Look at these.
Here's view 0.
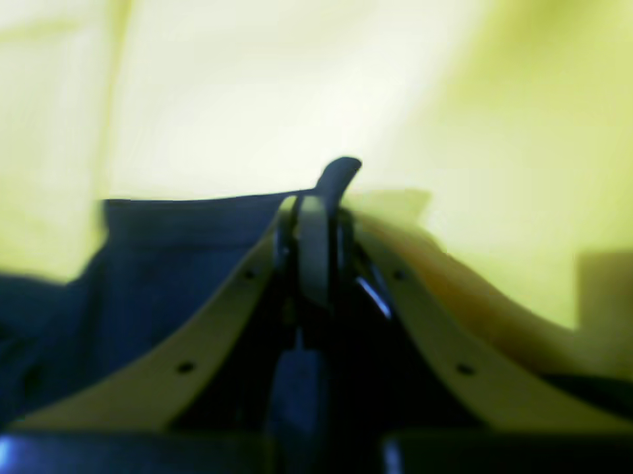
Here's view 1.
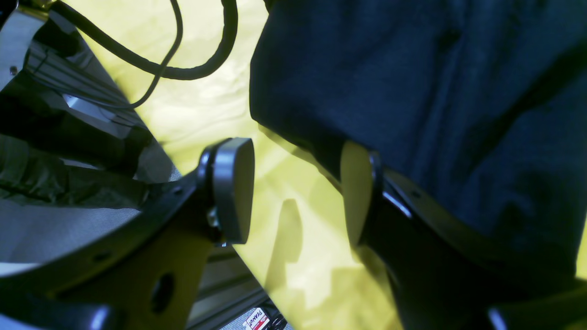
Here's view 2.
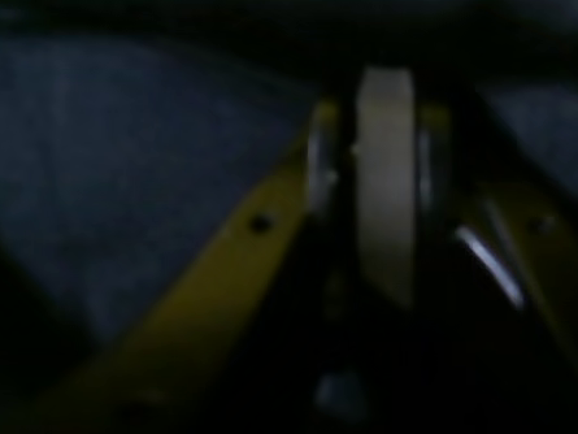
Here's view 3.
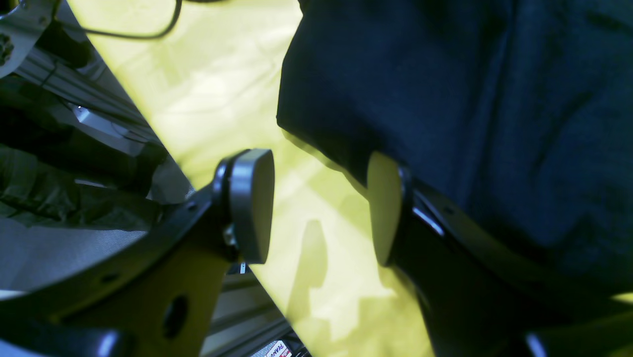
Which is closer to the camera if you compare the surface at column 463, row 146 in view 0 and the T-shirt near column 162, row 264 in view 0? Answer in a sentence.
That's the surface at column 463, row 146 in view 0.
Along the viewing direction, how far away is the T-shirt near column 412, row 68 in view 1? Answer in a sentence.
The camera is 18.1 cm from the T-shirt near column 412, row 68 in view 1.
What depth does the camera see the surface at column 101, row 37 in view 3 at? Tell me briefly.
30.7 cm, roughly.
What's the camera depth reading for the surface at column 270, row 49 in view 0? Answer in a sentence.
The camera is 14.8 cm from the surface at column 270, row 49 in view 0.
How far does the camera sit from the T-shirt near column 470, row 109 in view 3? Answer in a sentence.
I'd say 18.6 cm.
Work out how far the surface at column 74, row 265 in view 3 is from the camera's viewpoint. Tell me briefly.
123.2 cm, roughly.
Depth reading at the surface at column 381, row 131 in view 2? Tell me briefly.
About 9.3 cm from the camera.
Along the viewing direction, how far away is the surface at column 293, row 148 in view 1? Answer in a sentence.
Its depth is about 21.3 cm.
